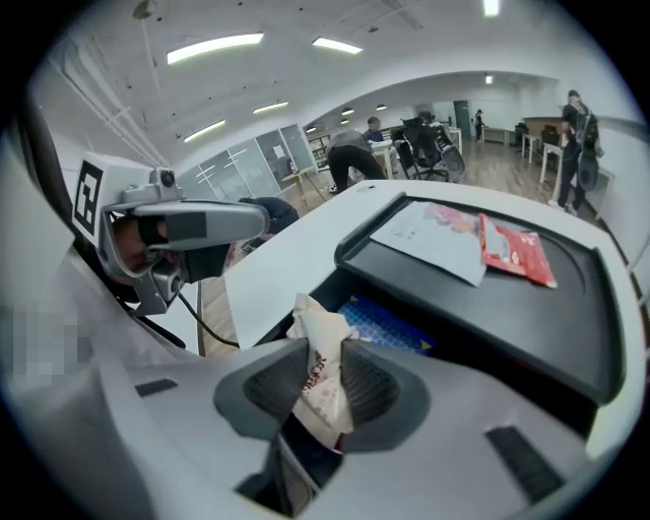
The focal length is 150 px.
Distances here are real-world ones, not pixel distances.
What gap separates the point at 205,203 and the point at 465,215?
22.2 centimetres

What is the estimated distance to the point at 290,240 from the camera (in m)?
0.37

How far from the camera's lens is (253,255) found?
1.263 ft

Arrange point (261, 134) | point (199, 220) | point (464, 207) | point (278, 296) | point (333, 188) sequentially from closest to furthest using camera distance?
point (199, 220) < point (464, 207) < point (278, 296) < point (333, 188) < point (261, 134)

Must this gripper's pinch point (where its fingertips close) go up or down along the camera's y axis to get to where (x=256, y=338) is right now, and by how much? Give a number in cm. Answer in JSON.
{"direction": "down", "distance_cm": 5.0}

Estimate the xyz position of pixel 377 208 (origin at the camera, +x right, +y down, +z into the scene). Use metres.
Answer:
(0.120, -0.131, 0.343)

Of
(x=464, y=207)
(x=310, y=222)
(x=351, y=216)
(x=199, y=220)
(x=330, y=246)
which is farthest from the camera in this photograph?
(x=310, y=222)

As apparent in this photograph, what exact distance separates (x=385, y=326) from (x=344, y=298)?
0.170 feet

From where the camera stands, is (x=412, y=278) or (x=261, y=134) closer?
(x=412, y=278)

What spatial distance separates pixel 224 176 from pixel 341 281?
5.49m

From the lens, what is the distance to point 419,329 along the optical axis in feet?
0.38

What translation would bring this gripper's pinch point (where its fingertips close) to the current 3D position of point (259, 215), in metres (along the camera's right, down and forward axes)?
(-0.045, -0.090, 0.003)

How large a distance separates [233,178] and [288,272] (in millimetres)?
5340

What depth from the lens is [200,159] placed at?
3169mm

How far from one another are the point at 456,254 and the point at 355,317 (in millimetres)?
106

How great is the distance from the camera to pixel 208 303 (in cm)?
176.6

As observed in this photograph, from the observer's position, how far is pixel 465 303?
7.2 cm

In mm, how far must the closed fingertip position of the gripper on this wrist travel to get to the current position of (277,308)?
131

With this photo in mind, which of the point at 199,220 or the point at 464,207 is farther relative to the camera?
the point at 464,207

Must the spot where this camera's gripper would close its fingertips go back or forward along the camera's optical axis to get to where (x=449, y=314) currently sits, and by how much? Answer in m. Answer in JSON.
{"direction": "back", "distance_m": 0.033}

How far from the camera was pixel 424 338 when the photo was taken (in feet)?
0.36

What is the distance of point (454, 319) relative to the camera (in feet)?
0.23

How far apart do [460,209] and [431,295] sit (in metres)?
0.12

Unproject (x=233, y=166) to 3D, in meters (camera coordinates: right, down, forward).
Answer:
(-2.881, -3.017, 3.821)

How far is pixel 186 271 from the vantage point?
13.0 centimetres

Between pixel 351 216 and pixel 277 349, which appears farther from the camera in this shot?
pixel 351 216

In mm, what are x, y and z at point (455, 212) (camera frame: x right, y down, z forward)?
(124, -50, 119)
